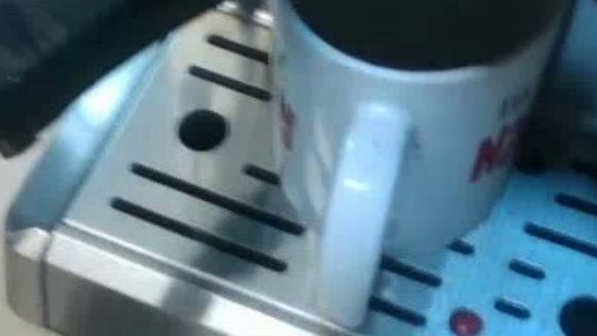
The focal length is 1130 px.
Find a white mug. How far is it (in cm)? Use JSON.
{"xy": [394, 152], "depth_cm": 29.9}
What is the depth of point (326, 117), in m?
0.321
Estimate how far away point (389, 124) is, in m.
0.302
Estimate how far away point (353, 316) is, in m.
0.325
